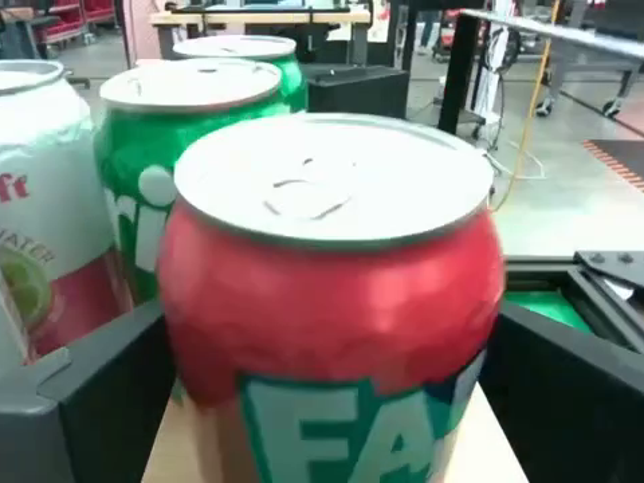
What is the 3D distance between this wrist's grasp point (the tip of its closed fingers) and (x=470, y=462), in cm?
9.5

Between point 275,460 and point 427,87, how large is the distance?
3.96 meters

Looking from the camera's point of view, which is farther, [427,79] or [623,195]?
[427,79]

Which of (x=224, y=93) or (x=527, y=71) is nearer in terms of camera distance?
(x=224, y=93)

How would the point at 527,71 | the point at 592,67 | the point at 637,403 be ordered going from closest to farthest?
the point at 637,403, the point at 592,67, the point at 527,71

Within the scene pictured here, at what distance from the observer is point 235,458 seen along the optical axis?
8.2 centimetres

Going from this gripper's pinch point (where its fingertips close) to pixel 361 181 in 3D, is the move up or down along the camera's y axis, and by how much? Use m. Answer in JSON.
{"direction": "up", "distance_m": 0.028}

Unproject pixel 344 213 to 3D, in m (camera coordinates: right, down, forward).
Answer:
(0.003, -0.004, 0.066)

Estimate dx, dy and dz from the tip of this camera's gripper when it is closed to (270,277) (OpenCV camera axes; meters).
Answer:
(-0.010, -0.013, -0.047)

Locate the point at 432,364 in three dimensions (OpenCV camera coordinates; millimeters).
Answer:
(17, 19, 70)

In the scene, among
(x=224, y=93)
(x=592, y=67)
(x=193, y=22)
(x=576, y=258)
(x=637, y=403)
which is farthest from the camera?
(x=592, y=67)

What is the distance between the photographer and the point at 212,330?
0.07m

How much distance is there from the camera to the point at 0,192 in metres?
0.12

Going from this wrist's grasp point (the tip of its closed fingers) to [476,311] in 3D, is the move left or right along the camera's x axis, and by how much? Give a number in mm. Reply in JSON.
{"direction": "right", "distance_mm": 22}

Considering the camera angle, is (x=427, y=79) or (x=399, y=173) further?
(x=427, y=79)

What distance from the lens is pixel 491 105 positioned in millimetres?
3122

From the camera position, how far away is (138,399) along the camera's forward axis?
7.8 cm

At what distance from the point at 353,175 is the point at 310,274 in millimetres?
22

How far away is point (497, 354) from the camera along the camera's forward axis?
0.09m

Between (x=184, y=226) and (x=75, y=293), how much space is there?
107 millimetres

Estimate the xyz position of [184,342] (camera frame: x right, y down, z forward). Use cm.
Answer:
(-2.4, 1.8, 7.5)

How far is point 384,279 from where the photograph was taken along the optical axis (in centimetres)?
6.4

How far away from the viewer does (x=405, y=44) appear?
2877mm

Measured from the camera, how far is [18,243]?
132mm

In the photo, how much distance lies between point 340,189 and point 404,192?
10 millimetres

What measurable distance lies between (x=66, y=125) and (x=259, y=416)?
115 mm

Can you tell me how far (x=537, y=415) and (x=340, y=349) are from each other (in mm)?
44
